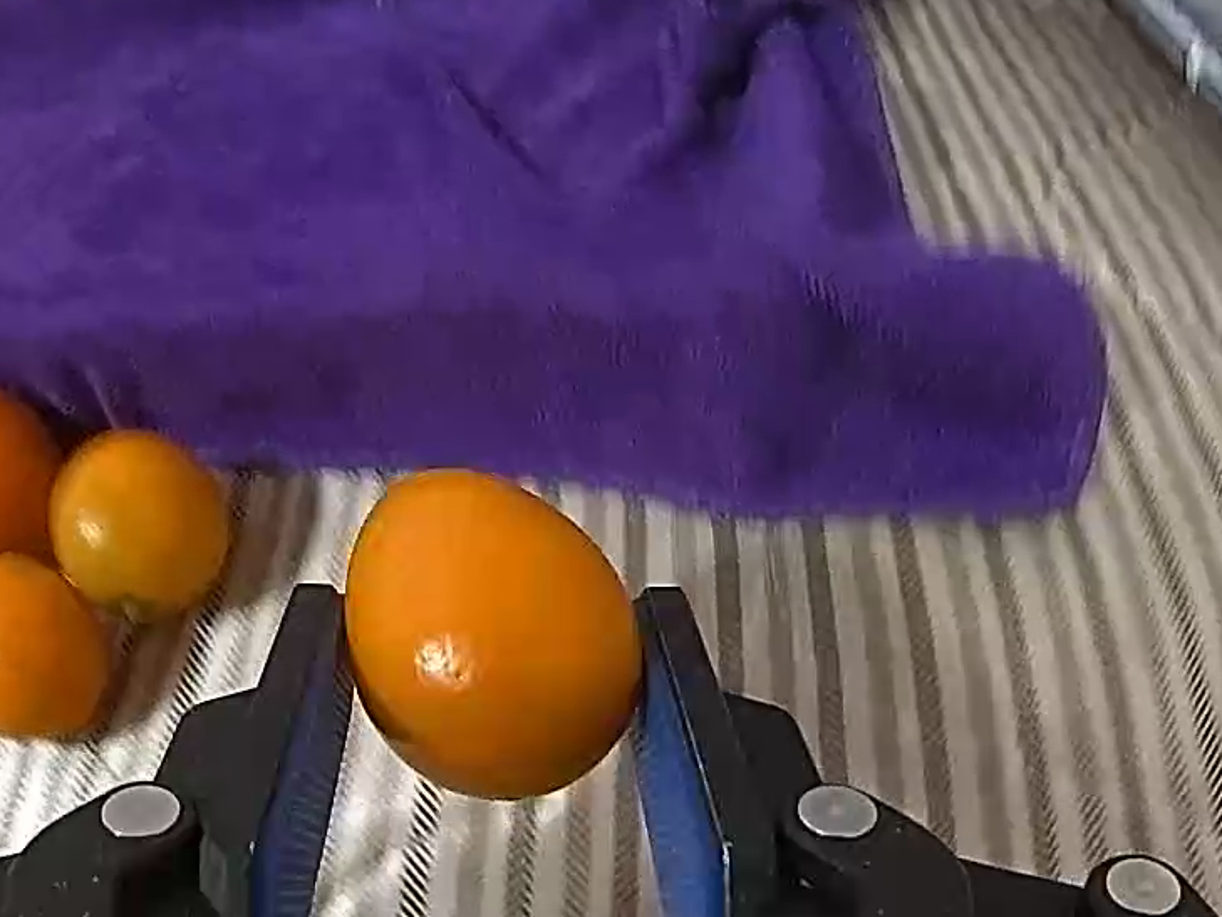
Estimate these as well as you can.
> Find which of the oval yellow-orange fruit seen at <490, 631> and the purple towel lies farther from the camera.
It's the purple towel.
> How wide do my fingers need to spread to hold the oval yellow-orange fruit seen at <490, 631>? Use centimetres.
Roughly 3.0 centimetres.
